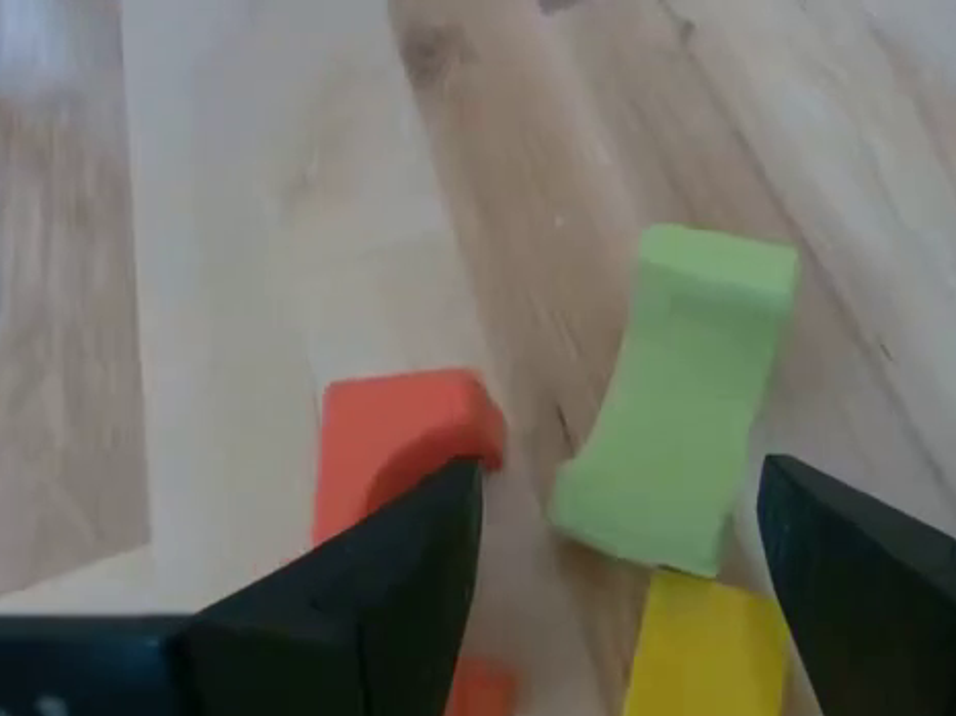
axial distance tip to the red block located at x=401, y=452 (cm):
1
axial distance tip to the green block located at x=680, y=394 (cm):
2
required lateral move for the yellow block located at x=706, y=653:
right
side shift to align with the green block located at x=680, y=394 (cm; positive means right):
+1
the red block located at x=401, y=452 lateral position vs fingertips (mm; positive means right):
-39
